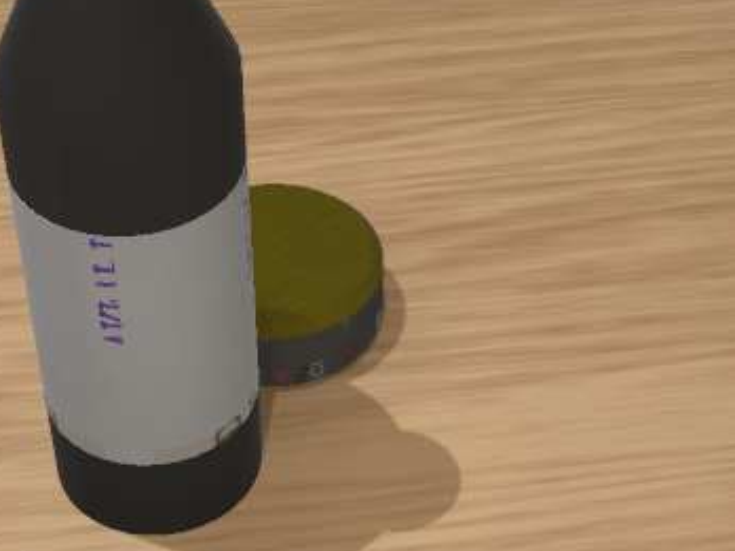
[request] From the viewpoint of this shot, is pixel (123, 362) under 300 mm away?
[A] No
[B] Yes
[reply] A
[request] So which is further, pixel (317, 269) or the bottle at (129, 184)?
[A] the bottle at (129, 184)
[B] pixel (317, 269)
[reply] B
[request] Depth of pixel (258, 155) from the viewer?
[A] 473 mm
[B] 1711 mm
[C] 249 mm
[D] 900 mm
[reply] D
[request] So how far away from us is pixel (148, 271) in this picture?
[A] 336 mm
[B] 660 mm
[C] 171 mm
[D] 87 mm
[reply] B
